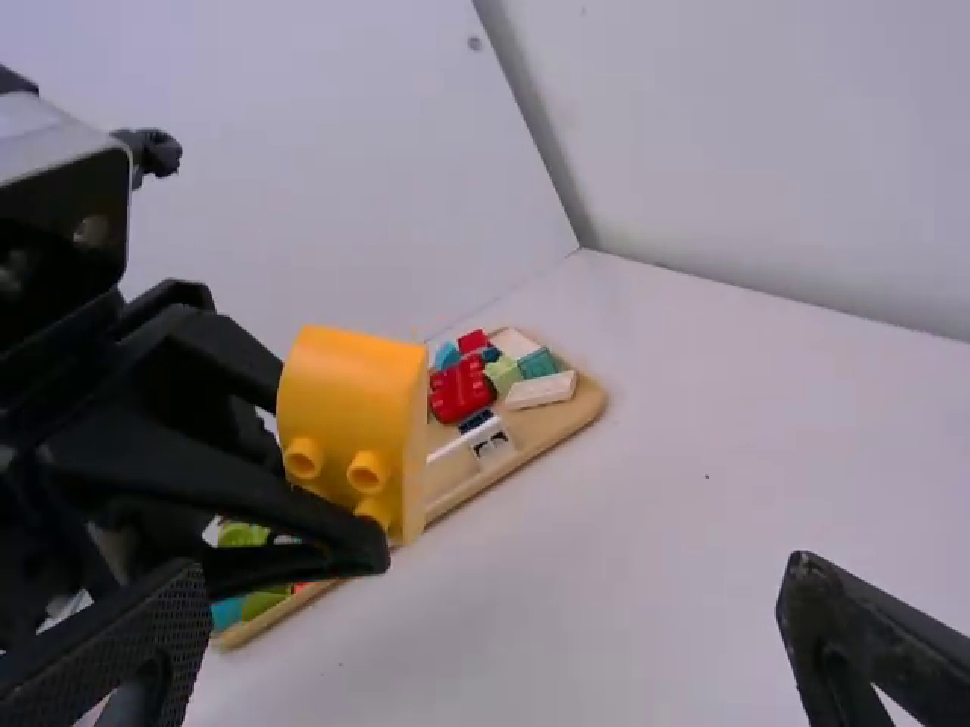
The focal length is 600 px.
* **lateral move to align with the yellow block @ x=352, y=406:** left: 0.03 metres
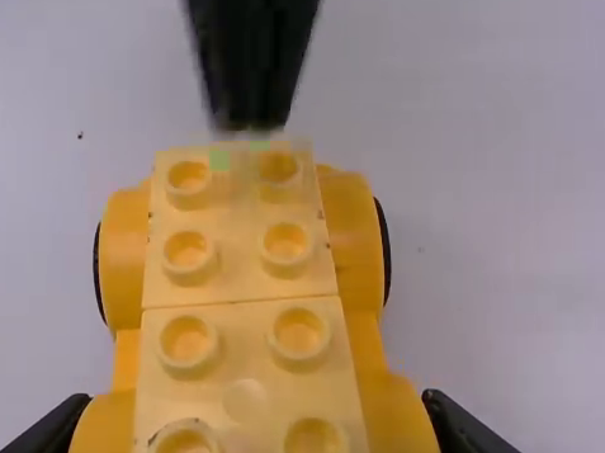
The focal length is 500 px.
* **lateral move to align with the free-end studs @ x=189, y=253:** left: 0.01 metres
